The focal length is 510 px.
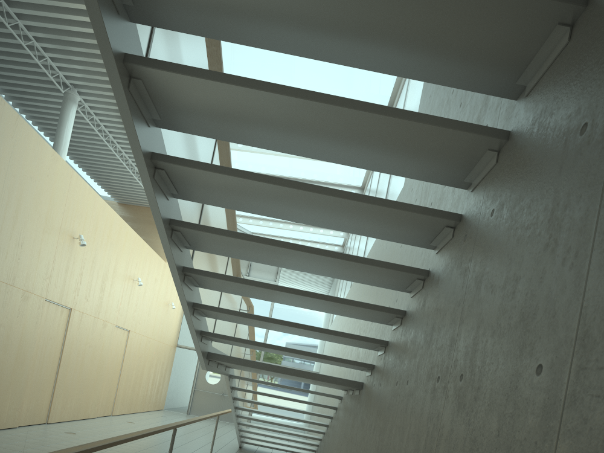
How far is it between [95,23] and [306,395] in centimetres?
1506

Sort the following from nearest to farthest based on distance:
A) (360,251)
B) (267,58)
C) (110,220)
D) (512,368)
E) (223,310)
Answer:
1. (512,368)
2. (223,310)
3. (267,58)
4. (360,251)
5. (110,220)

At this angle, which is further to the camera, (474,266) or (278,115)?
(278,115)

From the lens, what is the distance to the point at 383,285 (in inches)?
133

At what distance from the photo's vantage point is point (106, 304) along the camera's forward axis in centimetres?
1030

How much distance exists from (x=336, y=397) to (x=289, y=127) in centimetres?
474

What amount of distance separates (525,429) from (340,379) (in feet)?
11.6

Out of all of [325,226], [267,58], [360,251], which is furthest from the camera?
[360,251]

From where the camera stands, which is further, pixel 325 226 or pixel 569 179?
pixel 325 226

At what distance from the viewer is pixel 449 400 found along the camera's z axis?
6.46 feet

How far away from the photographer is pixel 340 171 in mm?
11811

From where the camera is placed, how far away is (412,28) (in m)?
1.98

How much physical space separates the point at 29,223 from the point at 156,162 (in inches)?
225

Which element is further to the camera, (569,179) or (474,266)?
(474,266)

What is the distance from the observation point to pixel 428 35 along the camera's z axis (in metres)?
2.00

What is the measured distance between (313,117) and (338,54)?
25 centimetres

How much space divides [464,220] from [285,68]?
6.49 metres

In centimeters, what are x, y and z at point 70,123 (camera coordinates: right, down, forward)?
(-354, -150, 868)

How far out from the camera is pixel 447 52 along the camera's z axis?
205cm

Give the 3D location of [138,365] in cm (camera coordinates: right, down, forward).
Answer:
(-418, 342, 1269)

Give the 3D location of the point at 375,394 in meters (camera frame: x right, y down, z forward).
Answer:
(0.58, 1.27, 3.83)

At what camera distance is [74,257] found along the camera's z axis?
885cm

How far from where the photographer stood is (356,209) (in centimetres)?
270
